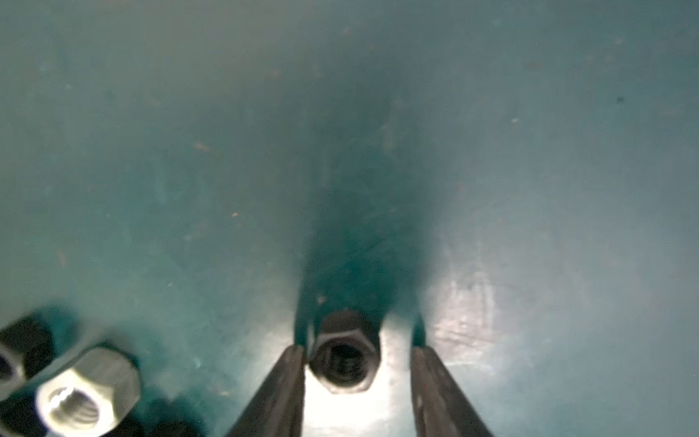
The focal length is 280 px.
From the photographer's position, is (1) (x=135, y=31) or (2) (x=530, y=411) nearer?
(1) (x=135, y=31)

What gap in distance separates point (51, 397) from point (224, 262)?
6.8 cm

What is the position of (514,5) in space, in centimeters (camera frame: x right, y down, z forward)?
(4.4, -5.3, 7.2)

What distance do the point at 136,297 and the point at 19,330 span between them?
38mm

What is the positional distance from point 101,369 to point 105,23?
9.9cm

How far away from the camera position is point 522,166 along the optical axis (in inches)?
3.24

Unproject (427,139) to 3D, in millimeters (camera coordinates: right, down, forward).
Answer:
(23, -22, 81)

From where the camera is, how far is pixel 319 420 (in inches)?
4.18

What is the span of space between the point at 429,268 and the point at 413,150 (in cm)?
3.5

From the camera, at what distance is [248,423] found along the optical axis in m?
0.06

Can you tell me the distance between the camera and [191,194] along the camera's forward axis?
0.286 ft

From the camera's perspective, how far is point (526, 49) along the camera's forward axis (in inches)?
2.94

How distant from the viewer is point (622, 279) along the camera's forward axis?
0.294 ft

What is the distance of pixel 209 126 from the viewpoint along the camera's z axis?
8.2cm

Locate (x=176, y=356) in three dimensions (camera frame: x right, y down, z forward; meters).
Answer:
(-0.062, 0.046, 0.101)

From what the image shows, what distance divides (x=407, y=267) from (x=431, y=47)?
0.06 m

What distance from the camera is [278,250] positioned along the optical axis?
0.09m

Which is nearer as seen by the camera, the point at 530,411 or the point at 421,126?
the point at 421,126

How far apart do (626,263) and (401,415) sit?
0.288 feet

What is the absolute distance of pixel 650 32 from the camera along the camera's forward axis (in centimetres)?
7.3
